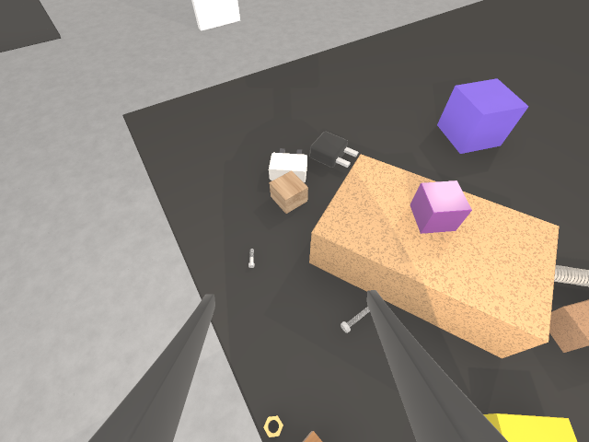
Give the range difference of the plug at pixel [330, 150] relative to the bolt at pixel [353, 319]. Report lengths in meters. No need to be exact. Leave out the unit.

0.10

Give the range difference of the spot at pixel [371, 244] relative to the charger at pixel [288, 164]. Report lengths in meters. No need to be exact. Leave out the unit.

-0.11

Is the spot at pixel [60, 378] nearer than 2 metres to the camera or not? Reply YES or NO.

YES.

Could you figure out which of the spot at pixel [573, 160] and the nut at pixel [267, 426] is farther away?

spot at pixel [573, 160]

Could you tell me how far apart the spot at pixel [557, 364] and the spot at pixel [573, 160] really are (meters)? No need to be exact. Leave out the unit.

0.28

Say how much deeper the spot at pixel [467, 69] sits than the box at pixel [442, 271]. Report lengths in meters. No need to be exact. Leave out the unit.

0.27

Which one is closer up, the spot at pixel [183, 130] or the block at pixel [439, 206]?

block at pixel [439, 206]

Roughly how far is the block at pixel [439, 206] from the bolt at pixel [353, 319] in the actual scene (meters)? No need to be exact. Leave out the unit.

0.12

